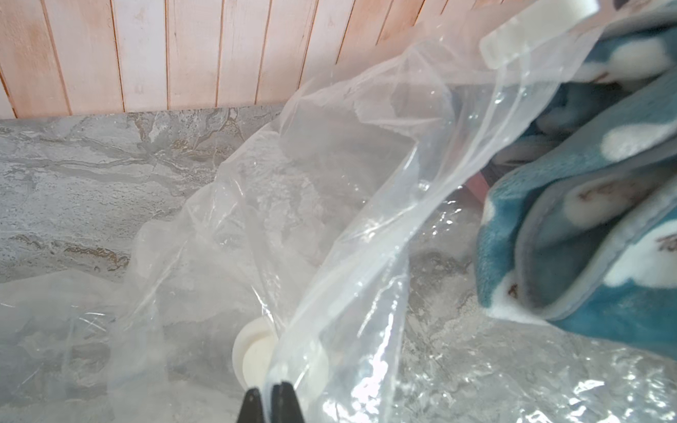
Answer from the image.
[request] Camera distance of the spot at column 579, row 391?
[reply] 411 mm.
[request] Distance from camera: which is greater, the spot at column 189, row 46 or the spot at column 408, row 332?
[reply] The spot at column 189, row 46.
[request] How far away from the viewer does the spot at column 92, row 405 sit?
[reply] 234 mm.
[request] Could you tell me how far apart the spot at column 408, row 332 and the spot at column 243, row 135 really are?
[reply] 312 mm.
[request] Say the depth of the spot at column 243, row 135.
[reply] 471 mm.
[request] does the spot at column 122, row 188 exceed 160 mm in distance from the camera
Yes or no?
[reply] Yes.
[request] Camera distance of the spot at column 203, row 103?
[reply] 503 mm.
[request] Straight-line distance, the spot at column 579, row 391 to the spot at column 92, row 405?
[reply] 460 mm.
